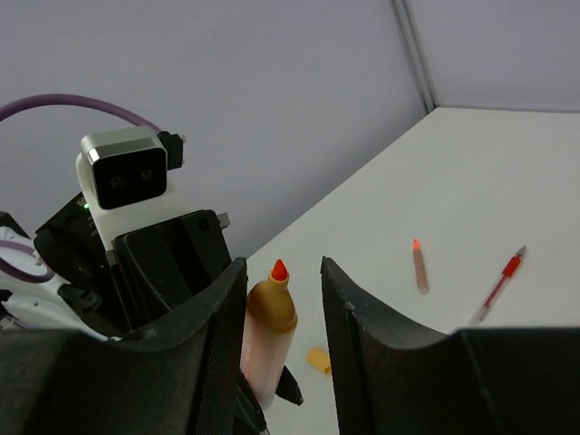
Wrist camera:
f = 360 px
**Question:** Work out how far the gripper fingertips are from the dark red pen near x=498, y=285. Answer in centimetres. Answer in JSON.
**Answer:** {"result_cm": 38.7}

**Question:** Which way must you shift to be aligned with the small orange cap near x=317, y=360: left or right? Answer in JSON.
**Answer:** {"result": "right"}

